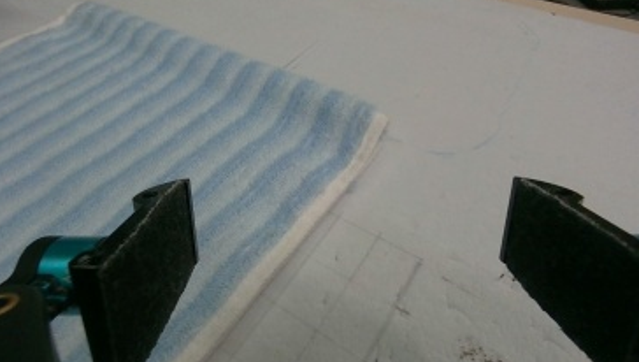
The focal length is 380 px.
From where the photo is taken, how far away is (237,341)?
13.4 cm

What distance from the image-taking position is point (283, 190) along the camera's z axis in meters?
0.181

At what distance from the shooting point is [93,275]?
6.1 cm

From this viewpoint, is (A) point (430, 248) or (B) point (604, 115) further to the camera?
(B) point (604, 115)

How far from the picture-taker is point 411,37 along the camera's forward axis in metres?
0.277

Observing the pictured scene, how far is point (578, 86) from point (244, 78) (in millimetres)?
206

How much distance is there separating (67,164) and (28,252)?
13.7 centimetres

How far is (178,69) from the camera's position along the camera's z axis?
0.813 feet

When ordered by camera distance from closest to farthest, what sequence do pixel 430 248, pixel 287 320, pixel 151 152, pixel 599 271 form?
pixel 599 271
pixel 287 320
pixel 430 248
pixel 151 152

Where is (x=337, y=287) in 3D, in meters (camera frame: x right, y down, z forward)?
(0.007, 0.041, 0.149)

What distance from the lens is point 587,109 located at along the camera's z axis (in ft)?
0.732

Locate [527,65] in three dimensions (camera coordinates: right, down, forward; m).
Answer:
(0.136, -0.075, 0.253)

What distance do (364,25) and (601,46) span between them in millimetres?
165

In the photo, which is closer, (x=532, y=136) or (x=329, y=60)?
(x=532, y=136)

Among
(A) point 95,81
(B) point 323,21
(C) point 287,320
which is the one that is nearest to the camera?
(C) point 287,320

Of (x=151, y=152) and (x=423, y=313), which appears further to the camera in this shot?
(x=151, y=152)

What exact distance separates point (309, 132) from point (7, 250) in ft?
0.486

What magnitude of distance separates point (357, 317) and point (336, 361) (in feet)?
0.058

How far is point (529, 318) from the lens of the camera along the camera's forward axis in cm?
14.1

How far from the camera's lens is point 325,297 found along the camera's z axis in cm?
14.6

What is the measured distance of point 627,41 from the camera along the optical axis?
0.275 m

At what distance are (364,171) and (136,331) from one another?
0.446 ft

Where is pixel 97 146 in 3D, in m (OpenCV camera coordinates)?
(-0.117, -0.018, 0.197)
